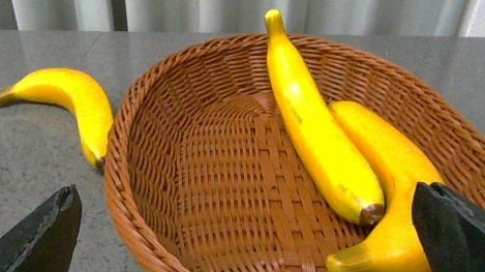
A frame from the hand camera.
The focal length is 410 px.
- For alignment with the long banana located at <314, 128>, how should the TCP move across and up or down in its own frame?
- Shift 0.080 meters to the right and 0.109 meters down.
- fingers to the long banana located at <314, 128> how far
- Something like 0.235 meters.
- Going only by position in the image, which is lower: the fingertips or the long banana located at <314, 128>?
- The fingertips are lower in the image.
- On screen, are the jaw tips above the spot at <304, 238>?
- Yes.
